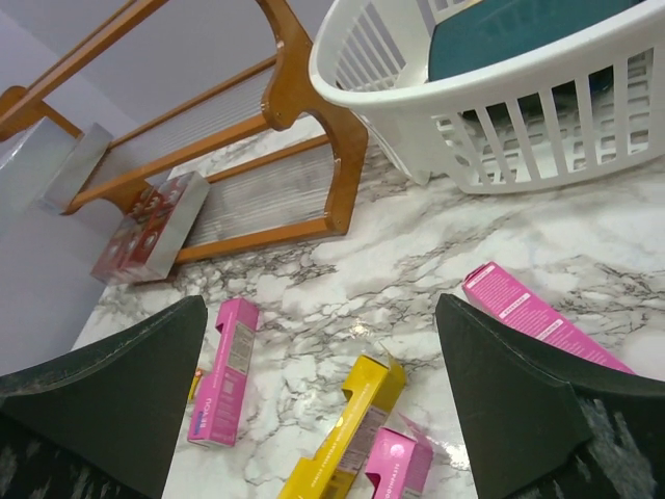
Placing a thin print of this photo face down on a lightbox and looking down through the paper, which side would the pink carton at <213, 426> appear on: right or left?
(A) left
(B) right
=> B
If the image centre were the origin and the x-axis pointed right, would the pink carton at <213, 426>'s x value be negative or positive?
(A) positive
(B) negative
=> B
